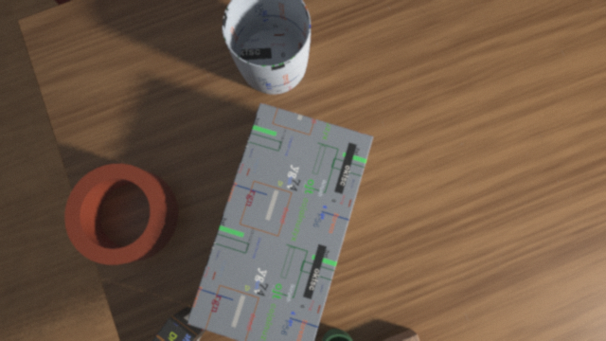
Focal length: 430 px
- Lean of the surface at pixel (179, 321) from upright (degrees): 1 degree
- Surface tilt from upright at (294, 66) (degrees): 1 degree
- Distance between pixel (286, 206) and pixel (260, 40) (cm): 22.6cm
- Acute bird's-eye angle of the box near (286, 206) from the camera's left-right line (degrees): 73 degrees
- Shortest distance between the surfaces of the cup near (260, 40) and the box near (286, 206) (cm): 3.2cm
